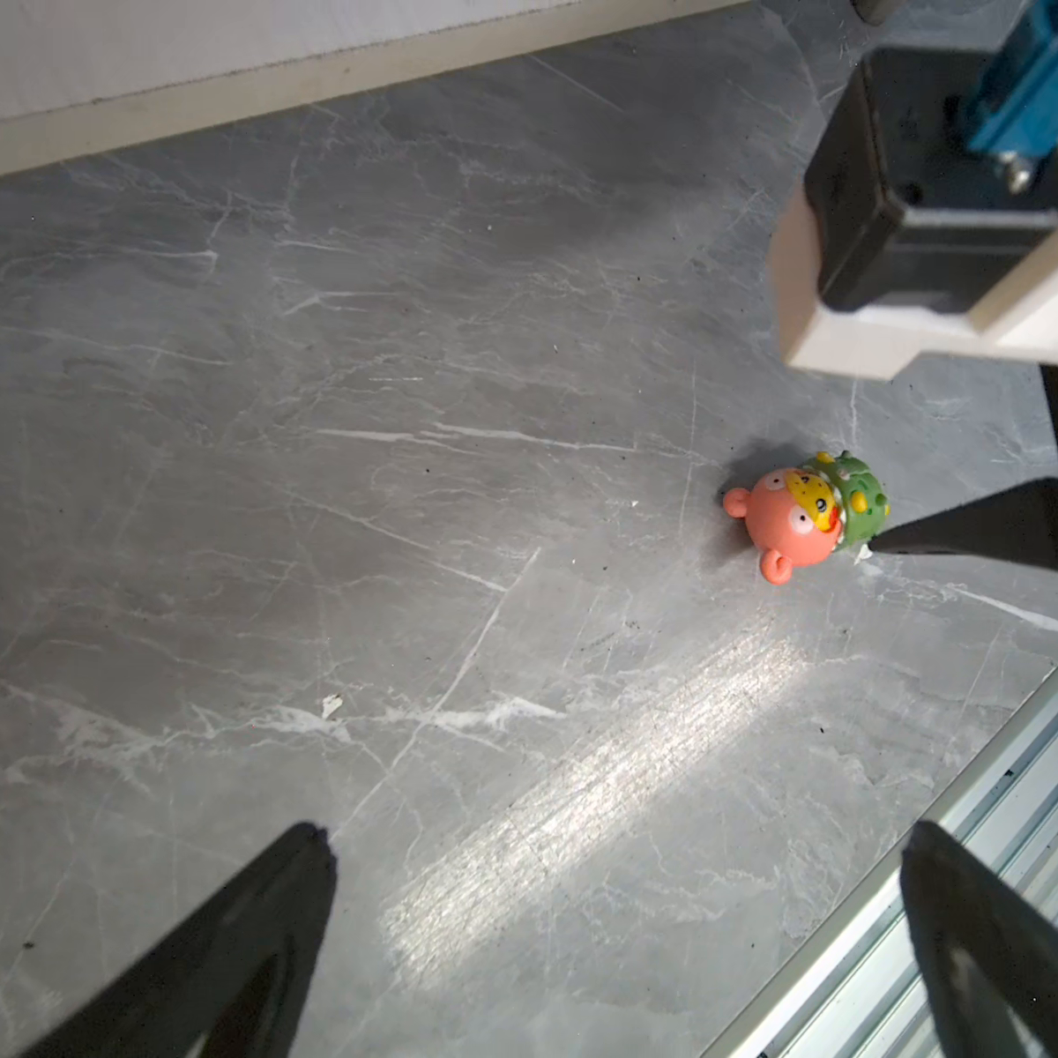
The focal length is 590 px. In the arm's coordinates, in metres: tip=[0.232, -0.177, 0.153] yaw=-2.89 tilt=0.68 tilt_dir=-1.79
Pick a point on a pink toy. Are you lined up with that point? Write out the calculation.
Pink toy: at (788, 512)
Spot straight below the gripper: (480, 710)
Offset right in the picture ≈ 0.117 m
Offset up in the picture ≈ 0.072 m
Picture right, in the arm's axes = (cos(yaw), sin(yaw)) = (cos(-2.89), sin(-2.89)) = (-0.969, -0.249)
Picture up, in the arm's axes = (-sin(yaw), cos(yaw)) = (0.249, -0.969)
Move = offset right × picture right + offset up × picture up = 0.117 × (-0.969, -0.249) + 0.072 × (0.249, -0.969) = (-0.095, -0.099) m
Target = tip + move = (0.232, -0.177) + (-0.095, -0.099) = (0.137, -0.276) m
Length of the move = √((-0.095)² + (-0.099)²) = 0.137 m
Lined up (within 0.02 m)? 0.137 ≥ 0.02, so no
